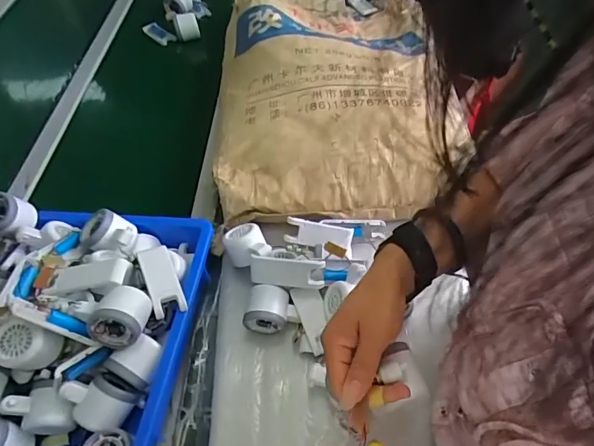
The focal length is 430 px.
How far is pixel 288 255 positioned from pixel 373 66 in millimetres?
396

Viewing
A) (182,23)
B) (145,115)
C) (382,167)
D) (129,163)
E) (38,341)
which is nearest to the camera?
(38,341)

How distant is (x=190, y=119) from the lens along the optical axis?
58.82 inches

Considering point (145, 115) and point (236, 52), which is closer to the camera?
point (236, 52)

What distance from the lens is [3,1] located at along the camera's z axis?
1.32 metres

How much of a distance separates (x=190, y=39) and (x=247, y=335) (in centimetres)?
80.1

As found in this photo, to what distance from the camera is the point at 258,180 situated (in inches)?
26.37

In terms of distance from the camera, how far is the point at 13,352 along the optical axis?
503 millimetres

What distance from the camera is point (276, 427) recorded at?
1.766 feet

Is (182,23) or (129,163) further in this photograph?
(129,163)

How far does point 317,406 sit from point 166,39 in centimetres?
93.1

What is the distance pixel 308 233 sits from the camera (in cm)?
65.9

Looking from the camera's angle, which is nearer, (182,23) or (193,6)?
(182,23)

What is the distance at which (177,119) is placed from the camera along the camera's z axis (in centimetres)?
152.3

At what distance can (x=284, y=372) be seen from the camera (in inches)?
22.77

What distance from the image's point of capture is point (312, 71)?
2.484ft

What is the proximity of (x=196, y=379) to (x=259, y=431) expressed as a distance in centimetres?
11.0

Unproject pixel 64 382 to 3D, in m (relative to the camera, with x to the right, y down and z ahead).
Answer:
(-0.268, 0.186, 0.522)

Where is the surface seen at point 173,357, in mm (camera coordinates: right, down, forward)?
(-154, 169, 553)

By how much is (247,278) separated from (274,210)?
113 mm

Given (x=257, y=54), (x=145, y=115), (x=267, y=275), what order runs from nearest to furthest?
1. (x=267, y=275)
2. (x=257, y=54)
3. (x=145, y=115)

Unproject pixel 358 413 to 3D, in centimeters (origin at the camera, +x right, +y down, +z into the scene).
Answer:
(4.8, 14.8, 32.8)

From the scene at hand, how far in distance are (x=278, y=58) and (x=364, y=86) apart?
17.3 centimetres
